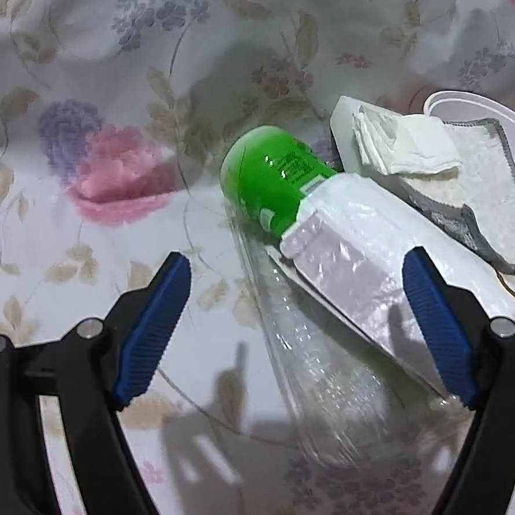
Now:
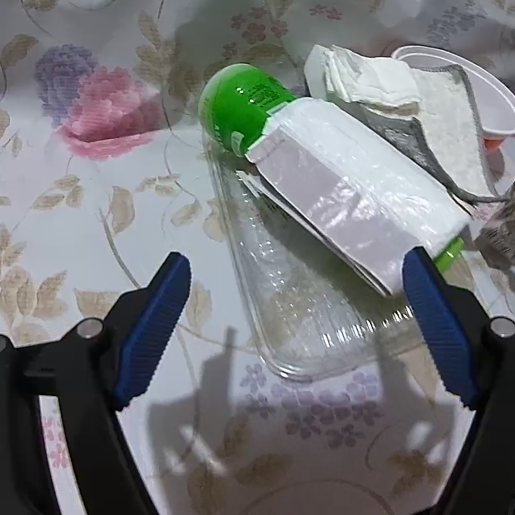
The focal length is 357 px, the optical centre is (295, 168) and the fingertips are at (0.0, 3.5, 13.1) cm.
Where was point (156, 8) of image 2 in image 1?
[167, 63]
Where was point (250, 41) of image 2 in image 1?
[272, 96]
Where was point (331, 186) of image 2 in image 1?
[377, 285]
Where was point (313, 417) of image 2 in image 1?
[359, 503]
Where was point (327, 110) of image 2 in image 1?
[365, 190]
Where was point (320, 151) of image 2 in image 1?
[362, 243]
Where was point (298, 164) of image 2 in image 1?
[340, 259]
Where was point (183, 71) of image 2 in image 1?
[200, 129]
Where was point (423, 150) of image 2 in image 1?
[474, 234]
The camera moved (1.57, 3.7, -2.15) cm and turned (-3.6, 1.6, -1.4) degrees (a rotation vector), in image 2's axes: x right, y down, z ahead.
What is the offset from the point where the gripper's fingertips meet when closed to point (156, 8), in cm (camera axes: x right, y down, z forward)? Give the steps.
In image 1: (167, 63)
Lens distortion: too large to triangulate
Depth ≈ 26.4 cm
Right of the camera ≈ -11.8 cm
Down from the camera ≈ -13.5 cm
From the fingertips = (right, down, depth) - fingertips = (-11.8, -13.5, 26.4) - (0.0, 3.5, 13.1) = (-11.8, -17.0, 13.3) cm
If I closed now, would that point be between the fingertips? no
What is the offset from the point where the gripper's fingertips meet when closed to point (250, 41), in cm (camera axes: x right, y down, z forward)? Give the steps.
In image 1: (272, 96)
Lens distortion: too large to triangulate
Depth ≈ 31.2 cm
Right of the camera ≈ -4.2 cm
Down from the camera ≈ -11.6 cm
From the fingertips = (right, down, depth) - fingertips = (-4.2, -11.6, 31.2) - (0.0, 3.5, 13.1) = (-4.2, -15.1, 18.1) cm
If I closed now, would that point be between the fingertips? no
